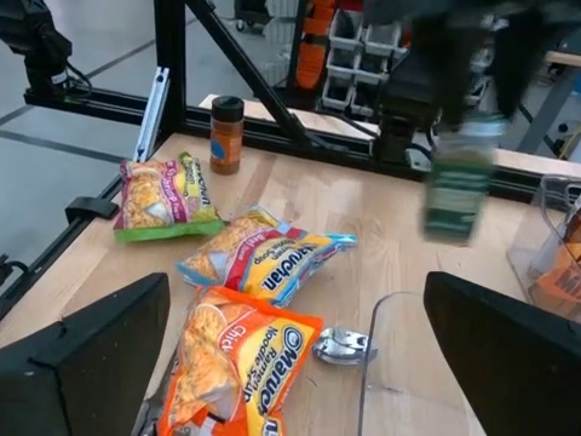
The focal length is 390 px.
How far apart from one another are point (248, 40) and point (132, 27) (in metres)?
1.241

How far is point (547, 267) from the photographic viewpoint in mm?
439

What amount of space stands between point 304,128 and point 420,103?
0.580 feet

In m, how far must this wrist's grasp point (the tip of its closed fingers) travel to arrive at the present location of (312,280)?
0.334

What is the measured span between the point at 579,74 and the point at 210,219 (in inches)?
97.84

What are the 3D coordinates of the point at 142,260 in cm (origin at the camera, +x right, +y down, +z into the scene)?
(-16.5, 4.8, 42.0)

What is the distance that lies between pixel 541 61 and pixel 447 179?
4.03 inches

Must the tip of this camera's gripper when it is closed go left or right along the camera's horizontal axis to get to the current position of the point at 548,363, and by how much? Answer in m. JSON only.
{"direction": "right", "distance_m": 0.043}

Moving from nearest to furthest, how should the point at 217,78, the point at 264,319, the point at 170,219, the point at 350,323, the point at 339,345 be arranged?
the point at 264,319, the point at 339,345, the point at 350,323, the point at 170,219, the point at 217,78

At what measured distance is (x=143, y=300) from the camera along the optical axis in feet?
0.279

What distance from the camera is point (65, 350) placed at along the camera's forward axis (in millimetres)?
59

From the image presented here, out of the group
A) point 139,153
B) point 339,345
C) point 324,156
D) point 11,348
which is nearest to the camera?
point 11,348

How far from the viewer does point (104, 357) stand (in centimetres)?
6.9

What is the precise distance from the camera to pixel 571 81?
2.222 meters

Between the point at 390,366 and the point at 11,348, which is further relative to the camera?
the point at 390,366

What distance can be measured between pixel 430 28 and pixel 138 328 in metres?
0.261

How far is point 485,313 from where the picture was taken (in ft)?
0.278

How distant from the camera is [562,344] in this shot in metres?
0.068

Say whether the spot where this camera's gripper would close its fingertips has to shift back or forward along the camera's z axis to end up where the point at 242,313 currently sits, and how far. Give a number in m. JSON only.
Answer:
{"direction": "forward", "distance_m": 0.211}

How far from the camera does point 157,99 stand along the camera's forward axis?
0.585m

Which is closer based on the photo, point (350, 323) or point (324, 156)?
point (350, 323)

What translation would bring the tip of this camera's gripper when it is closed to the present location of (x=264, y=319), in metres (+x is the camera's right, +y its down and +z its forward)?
(-0.023, 0.064, 0.211)

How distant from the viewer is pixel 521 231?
504mm

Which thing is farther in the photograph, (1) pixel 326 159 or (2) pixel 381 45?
(2) pixel 381 45

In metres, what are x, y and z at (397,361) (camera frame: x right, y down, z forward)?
(0.099, 0.135, 0.374)

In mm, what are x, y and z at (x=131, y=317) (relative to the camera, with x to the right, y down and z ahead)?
(-33, 21, 79)

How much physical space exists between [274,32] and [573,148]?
1.814m
